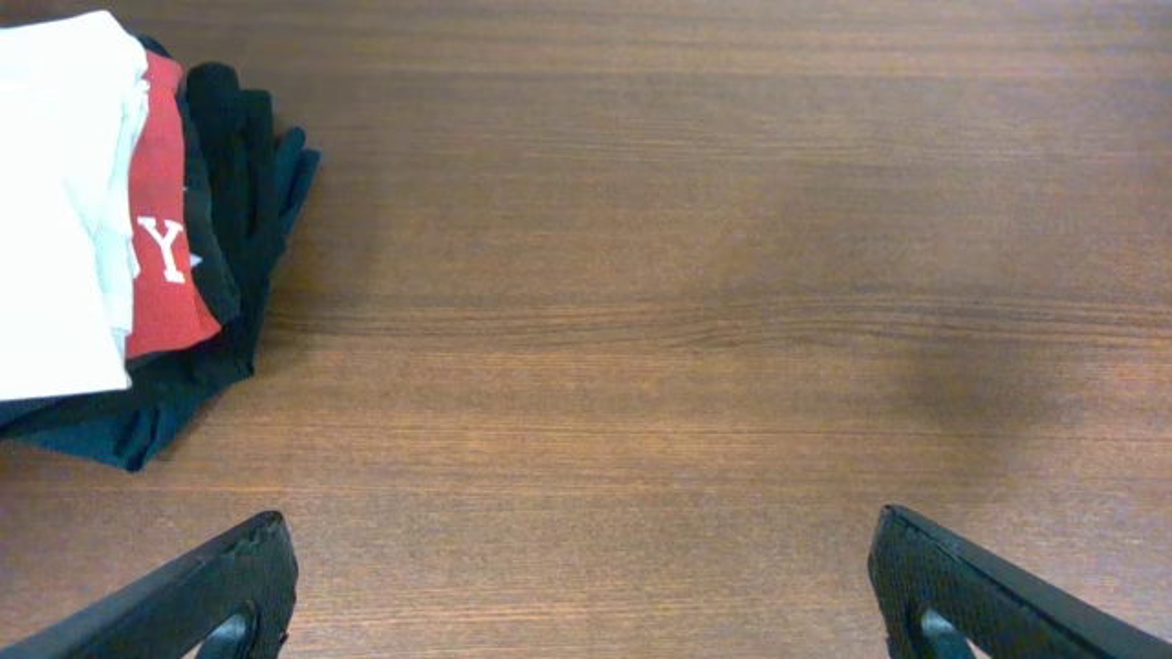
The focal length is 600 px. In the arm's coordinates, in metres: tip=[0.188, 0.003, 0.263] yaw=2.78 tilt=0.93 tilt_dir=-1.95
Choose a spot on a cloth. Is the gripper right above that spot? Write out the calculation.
Cloth: at (173, 317)
Where the gripper would land: (580, 609)
Offset right in the picture ≈ -0.225 m
Offset up in the picture ≈ 0.140 m
Picture right, in the arm's axes = (cos(yaw), sin(yaw)) = (cos(2.78), sin(2.78)) = (-0.935, 0.354)
Picture up, in the arm's axes = (-sin(yaw), cos(yaw)) = (-0.354, -0.935)
Move = offset right * picture right + offset up * picture up = -0.225 * (-0.935, 0.354) + 0.140 * (-0.354, -0.935) = (0.161, -0.211) m
Goal = tip + move = (0.188, 0.003) + (0.161, -0.211) = (0.349, -0.208) m
Length of the move = sqrt(0.161^2 + (-0.211)^2) = 0.265 m
Lined up (within 0.02 m)? 0.265 >= 0.02, so no
